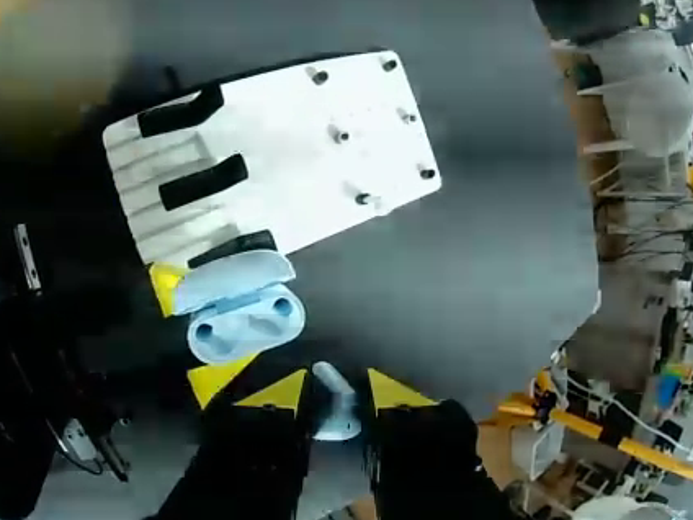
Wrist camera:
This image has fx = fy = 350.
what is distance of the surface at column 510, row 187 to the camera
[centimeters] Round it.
Approx. 41 cm
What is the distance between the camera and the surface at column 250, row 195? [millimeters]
Approx. 277 mm
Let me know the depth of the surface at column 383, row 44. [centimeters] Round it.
Approx. 32 cm
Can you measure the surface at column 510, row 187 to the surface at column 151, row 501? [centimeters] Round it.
Approx. 58 cm
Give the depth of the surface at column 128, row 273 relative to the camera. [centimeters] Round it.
Approx. 25 cm
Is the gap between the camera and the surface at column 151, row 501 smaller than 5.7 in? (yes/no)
No
